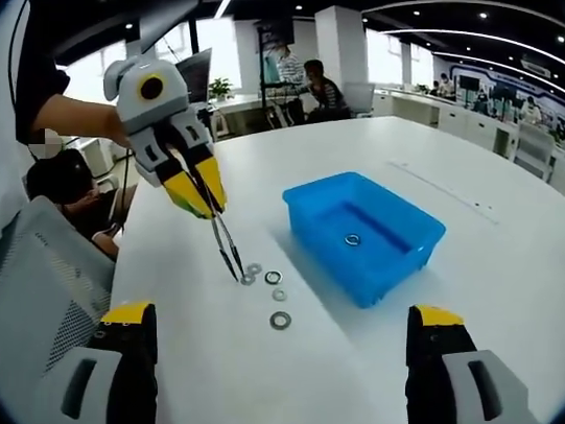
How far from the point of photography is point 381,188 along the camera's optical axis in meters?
0.265

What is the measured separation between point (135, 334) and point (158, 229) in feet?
0.941

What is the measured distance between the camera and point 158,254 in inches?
10.48

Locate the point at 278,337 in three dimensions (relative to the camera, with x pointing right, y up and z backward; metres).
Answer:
(-0.004, -0.109, -0.169)

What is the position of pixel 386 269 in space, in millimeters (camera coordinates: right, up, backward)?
(83, -47, -158)

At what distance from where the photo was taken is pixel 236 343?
16.6 centimetres

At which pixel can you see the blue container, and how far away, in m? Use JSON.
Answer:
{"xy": [405, 265], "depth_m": 0.162}

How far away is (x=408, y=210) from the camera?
9.05 inches

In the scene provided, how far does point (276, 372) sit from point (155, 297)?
15.6 cm

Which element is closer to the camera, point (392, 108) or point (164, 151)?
point (164, 151)

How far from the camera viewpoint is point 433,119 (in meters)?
2.478

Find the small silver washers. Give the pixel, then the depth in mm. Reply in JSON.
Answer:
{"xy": [281, 320], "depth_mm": 184}

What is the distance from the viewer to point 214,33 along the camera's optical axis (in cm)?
301.6

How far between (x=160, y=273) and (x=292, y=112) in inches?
95.52

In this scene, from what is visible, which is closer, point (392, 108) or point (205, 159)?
point (205, 159)

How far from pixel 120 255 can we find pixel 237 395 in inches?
10.43

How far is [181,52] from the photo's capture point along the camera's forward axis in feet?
9.881

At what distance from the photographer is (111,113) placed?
0.193 m

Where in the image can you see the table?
[534,299]
